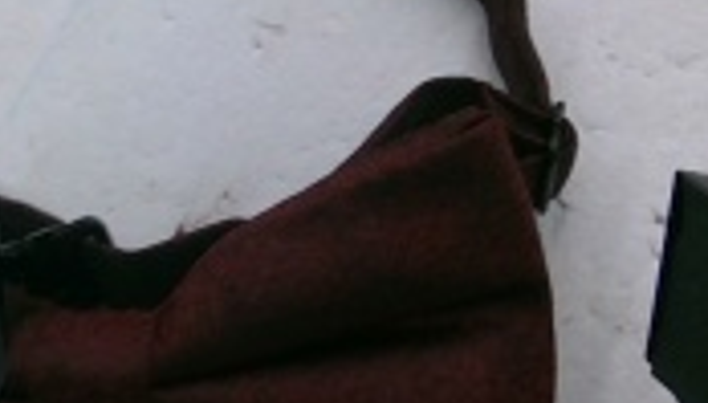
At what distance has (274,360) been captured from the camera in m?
0.12

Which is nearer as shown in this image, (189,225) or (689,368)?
(689,368)

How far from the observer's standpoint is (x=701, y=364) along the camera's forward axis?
0.10 m

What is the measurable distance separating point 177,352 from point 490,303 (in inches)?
1.68

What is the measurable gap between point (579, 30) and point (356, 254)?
0.223 ft

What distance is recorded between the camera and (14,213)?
13.7 cm

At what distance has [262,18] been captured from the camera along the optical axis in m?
0.16

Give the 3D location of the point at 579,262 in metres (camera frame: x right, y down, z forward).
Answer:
(0.034, 0.009, 0.142)

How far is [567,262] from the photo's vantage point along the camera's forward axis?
14.2cm

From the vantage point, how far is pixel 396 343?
120mm

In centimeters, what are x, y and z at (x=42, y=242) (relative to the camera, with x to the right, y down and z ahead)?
(-4.3, 0.6, 11.9)

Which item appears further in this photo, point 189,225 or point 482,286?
point 189,225

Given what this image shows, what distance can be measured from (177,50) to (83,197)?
1.23 inches

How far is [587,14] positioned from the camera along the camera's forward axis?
157 millimetres

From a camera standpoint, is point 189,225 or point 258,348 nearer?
point 258,348

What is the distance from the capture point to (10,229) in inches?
5.23

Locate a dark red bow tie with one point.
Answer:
[335, 339]

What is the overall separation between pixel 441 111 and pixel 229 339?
0.04m
